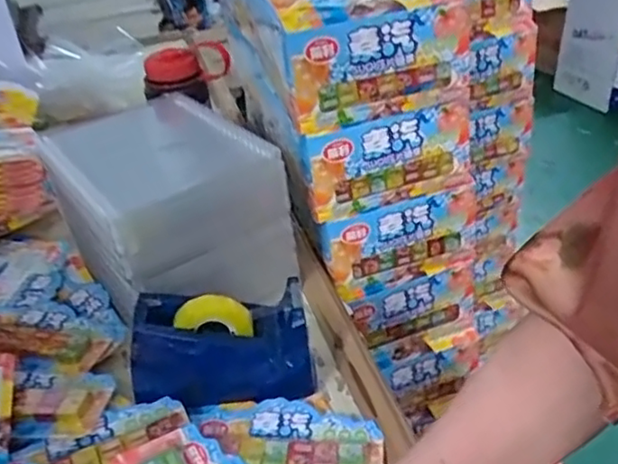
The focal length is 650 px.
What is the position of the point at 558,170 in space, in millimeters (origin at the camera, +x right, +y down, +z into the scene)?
(758, -188, 1973)

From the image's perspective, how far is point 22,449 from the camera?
44.9cm

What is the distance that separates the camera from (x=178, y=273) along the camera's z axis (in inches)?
20.11

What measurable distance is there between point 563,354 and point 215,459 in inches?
9.09

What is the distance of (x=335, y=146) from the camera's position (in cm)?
54.9

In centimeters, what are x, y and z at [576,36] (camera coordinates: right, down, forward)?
(86.5, -63.1, 209.4)

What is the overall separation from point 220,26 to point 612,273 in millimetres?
2047

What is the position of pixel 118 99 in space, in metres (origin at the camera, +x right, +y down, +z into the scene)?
(-0.255, -0.177, 0.867)

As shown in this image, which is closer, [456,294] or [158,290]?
[158,290]

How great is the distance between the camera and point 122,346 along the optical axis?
0.545 m

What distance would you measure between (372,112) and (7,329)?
0.357m

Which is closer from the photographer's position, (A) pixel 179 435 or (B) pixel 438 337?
(A) pixel 179 435

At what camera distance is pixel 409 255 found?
62.9cm

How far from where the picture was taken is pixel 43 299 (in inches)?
23.16

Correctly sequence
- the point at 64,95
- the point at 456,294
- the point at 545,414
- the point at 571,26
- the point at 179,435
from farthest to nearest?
the point at 571,26
the point at 64,95
the point at 456,294
the point at 179,435
the point at 545,414

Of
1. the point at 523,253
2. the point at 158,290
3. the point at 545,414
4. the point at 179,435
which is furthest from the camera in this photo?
the point at 158,290

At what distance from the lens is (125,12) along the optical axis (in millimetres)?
2008

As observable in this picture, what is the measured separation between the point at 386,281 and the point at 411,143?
14.3 cm

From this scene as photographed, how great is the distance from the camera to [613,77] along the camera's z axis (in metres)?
2.031

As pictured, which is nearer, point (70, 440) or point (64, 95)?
point (70, 440)

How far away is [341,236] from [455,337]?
0.627 ft

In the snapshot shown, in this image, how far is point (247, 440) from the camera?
45.5 cm

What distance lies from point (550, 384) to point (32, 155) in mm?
476
